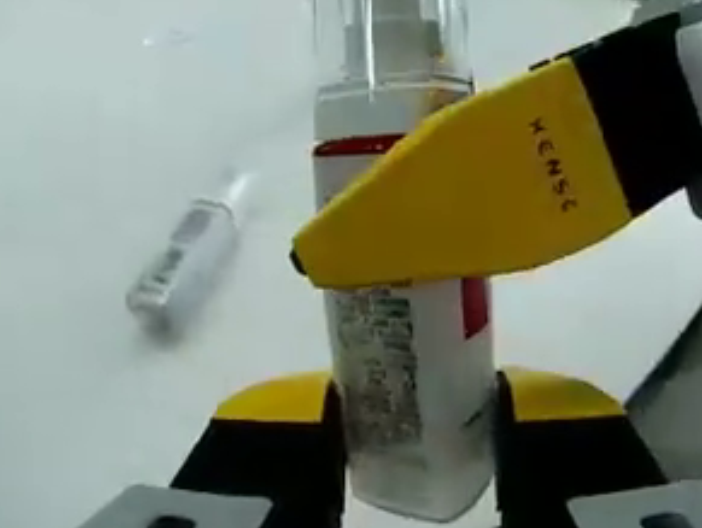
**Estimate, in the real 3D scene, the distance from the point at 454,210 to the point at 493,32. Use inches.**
I get 23.8 inches.

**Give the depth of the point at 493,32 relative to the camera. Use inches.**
I'd estimate 22.7 inches.

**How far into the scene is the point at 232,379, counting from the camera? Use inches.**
Looks like 9.6 inches.

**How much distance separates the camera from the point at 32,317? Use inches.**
Roughly 10.2 inches.

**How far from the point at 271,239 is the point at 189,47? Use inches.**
That's roughly 13.3 inches.

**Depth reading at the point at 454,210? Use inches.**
It's 2.7 inches away.

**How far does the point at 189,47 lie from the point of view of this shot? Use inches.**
The camera is 20.7 inches from the point at 189,47.

